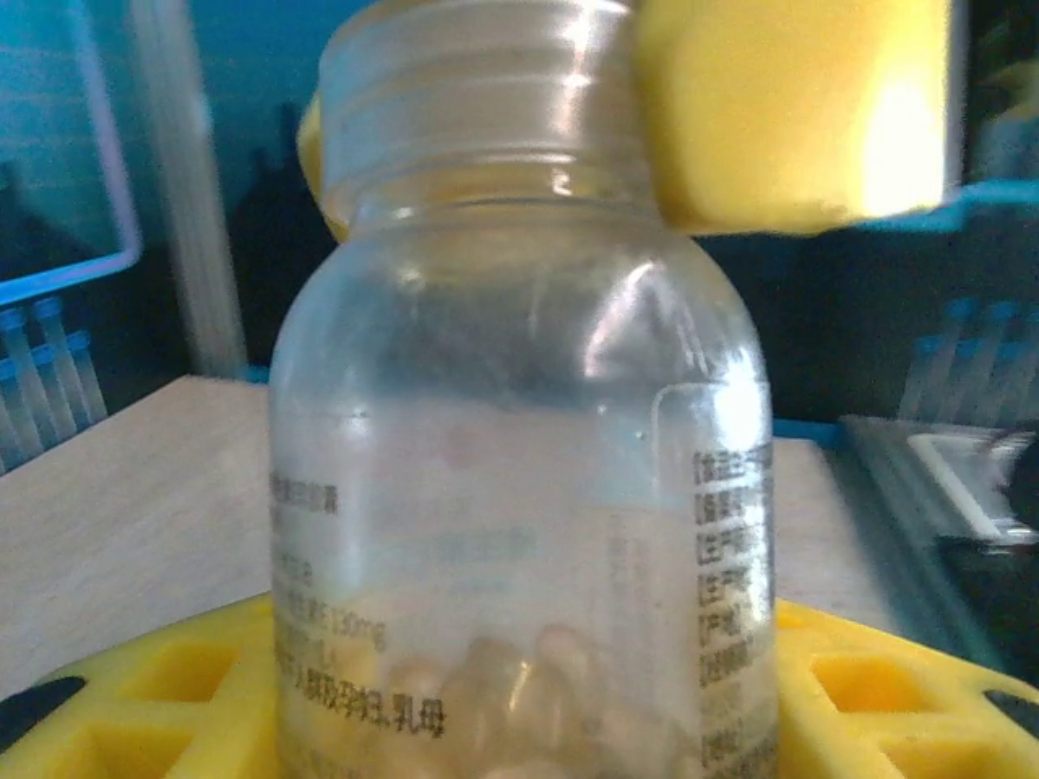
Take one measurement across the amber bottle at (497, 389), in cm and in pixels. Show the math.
Physical size: about 5.1 cm
Endpoints: (271, 389), (768, 389)
Size in the image = 768 - 271 = 497 px
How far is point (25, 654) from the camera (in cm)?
36.5
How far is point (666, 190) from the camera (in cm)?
6.2
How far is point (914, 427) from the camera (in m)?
0.636
